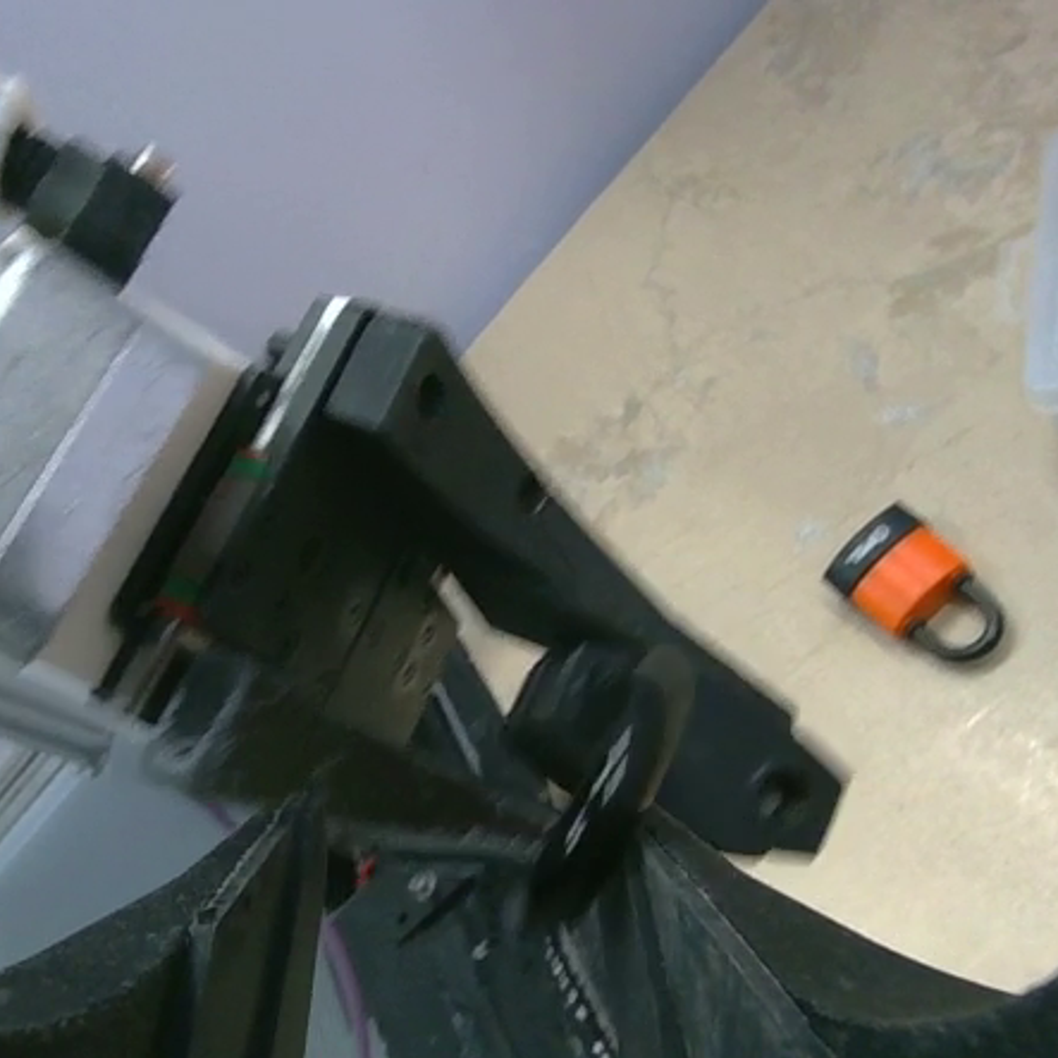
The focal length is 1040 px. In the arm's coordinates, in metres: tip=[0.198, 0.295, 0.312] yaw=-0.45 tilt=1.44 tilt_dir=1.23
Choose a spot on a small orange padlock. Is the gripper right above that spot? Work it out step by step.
Small orange padlock: at (901, 574)
Where the gripper would land: (462, 770)
Error right in the picture ≈ -0.008 m, ignoring height (the point only appears right of the landing spot because of the viewpoint)
Error up in the picture ≈ 0.176 m
Picture right, in the arm's axes = (cos(yaw), sin(yaw)) = (cos(-0.45), sin(-0.45)) = (0.900, -0.435)
Picture up, in the arm's axes = (-sin(yaw), cos(yaw)) = (0.435, 0.900)
Move = error right × picture right + error up × picture up = -0.008 × (0.900, -0.435) + 0.176 × (0.435, 0.900) = (0.069, 0.162) m
Goal = tip + move = (0.198, 0.295) + (0.069, 0.162) = (0.267, 0.457) m
Distance to move = √(0.069² + 0.162²) = 0.176 m
Lined up (within 0.02 m)? 0.176 ≥ 0.02, so no
